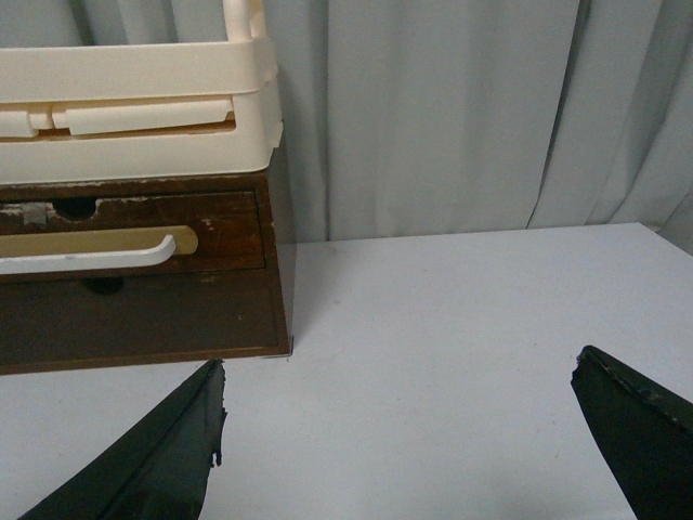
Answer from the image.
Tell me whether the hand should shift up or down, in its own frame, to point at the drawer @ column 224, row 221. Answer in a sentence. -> It's down.
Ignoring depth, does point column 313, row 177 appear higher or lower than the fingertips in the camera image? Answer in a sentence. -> Point column 313, row 177 is higher in the camera image.
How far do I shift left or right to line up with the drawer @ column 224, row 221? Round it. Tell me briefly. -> About 12 centimeters to the left.
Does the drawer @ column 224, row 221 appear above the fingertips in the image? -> Yes.
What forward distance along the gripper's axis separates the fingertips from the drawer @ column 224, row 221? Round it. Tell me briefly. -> Roughly 29 centimeters.
